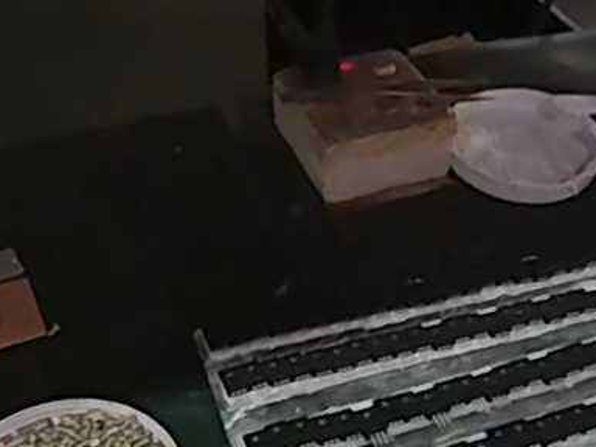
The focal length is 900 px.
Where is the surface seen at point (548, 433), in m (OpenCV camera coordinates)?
(0.112, 0.094, 0.391)

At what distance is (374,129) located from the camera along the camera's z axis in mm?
530

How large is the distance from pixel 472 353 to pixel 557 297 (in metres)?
0.061

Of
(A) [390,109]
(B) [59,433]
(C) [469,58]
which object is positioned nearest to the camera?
(B) [59,433]

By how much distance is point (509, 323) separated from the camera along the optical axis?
0.439 m

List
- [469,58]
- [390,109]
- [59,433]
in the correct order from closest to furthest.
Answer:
1. [59,433]
2. [390,109]
3. [469,58]

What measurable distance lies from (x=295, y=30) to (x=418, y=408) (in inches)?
42.51

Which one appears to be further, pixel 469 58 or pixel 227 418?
pixel 469 58

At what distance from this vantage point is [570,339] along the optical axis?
0.441m

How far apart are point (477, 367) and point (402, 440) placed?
5.8cm

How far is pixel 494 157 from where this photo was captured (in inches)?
21.93

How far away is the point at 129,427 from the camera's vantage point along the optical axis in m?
0.393

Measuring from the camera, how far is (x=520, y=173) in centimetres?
54.2

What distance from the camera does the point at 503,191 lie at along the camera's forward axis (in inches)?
20.90

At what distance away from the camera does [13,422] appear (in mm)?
398

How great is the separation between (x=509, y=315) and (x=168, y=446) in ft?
0.589

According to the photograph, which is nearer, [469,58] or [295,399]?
[295,399]

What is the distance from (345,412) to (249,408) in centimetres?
4.4

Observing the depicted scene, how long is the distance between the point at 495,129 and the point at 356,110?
0.332 ft

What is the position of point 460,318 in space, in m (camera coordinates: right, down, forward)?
(0.081, 0.048, 0.444)

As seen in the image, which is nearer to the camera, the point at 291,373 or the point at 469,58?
the point at 291,373

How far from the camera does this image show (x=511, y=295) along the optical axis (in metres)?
0.460

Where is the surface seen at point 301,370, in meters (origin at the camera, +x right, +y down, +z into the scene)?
(0.002, 0.069, 0.418)
